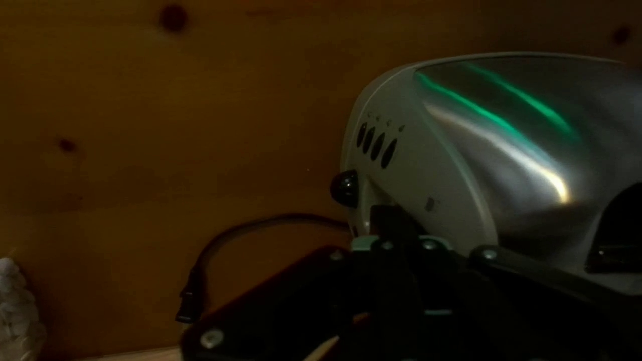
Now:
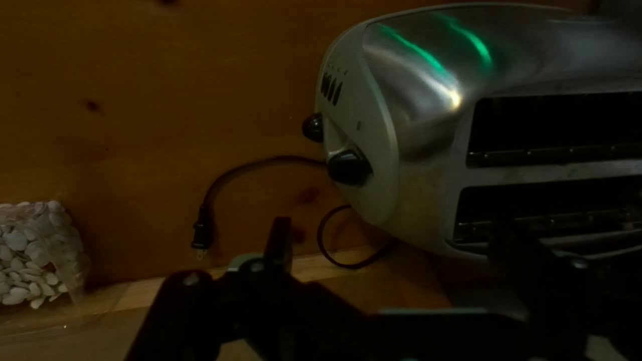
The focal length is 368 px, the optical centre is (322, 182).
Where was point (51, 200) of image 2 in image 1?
[3, 258]
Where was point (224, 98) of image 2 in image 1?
[232, 143]
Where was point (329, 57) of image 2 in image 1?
[368, 105]
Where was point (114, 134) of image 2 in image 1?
[91, 181]
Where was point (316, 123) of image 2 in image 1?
[348, 184]
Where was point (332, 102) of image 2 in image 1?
[379, 163]
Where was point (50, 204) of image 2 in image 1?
[1, 263]
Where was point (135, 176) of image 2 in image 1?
[112, 231]
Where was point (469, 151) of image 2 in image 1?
[587, 250]
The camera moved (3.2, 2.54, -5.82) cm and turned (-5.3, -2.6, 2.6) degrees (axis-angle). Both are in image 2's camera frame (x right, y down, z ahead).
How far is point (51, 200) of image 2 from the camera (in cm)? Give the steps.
Same point in image 1: (3, 258)
Lens distortion: small
Corrected for the turn = (3, 258) rotated by (5.3, 2.6, -2.6) degrees = (39, 234)
Shift in y = 234 - 200 = 34 px
Pixels from centre = 234 - 182 = 52 px
Depth = (focal length * move down - pixels from centre * move ahead) / shift = (368 * 2.54 - 52 * (-5.82)) / 34 = (934.72 - (-302.64)) / 34 = 1237.36 / 34 = 36.4 cm
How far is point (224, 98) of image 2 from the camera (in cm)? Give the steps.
Same point in image 1: (232, 143)
Lens distortion: small
Corrected for the turn = (232, 143) rotated by (5.3, 2.6, -2.6) degrees = (246, 113)
Shift in x = 246 - 224 = 22 px
Pixels from centre = 246 - 322 = -76 px
Depth = (focal length * move right - pixels from centre * move ahead) / shift = (368 * 3.2 - (-76) * (-5.82)) / 22 = (1177.6 - 442.32) / 22 = 735.28 / 22 = 33.4 cm
